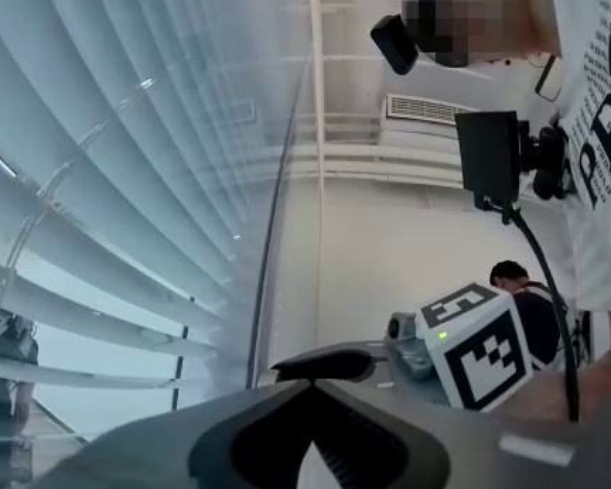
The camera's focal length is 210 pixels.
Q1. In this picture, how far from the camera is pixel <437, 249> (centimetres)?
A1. 173 cm.

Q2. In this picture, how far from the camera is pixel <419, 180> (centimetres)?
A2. 179 cm.

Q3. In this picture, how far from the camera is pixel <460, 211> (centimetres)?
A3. 195 cm.

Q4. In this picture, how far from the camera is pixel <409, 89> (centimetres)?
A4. 165 cm.

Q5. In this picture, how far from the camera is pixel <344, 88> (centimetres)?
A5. 175 cm.

